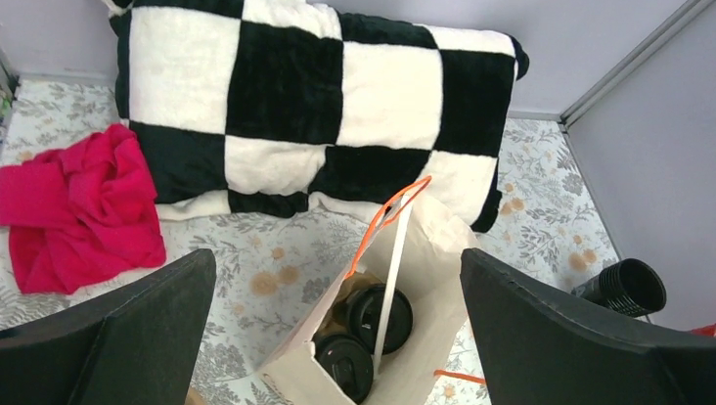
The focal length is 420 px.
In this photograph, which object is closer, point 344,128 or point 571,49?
point 344,128

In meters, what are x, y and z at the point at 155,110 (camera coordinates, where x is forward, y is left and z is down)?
(0.544, 0.268, -0.122)

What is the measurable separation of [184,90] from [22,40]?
334 mm

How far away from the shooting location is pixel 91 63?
2.272 ft

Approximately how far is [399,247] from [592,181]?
0.712 metres

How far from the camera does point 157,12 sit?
526 mm

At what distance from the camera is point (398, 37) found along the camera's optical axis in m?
0.599

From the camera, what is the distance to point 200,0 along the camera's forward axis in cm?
53.3

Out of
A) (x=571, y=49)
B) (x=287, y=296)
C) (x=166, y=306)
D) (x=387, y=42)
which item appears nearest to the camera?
(x=166, y=306)

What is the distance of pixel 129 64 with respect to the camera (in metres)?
0.553

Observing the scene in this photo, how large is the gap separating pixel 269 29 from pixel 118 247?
346 mm

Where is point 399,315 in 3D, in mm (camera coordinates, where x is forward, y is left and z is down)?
(542, -53, 145)

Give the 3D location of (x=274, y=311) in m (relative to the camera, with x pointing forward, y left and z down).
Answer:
(0.621, 0.124, 0.161)

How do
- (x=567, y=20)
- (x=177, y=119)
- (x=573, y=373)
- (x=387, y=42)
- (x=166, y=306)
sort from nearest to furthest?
(x=573, y=373) → (x=166, y=306) → (x=177, y=119) → (x=387, y=42) → (x=567, y=20)

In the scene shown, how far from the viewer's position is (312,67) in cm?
55.1

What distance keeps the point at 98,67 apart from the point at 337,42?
0.442m

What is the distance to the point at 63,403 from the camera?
0.067 metres

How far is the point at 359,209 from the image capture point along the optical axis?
2.365 feet

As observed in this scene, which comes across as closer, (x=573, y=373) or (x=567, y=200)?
(x=573, y=373)

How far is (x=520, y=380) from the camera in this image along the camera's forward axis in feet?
0.336

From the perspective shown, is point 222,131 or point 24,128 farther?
point 24,128

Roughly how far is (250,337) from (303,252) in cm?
15.4

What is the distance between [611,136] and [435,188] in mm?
567
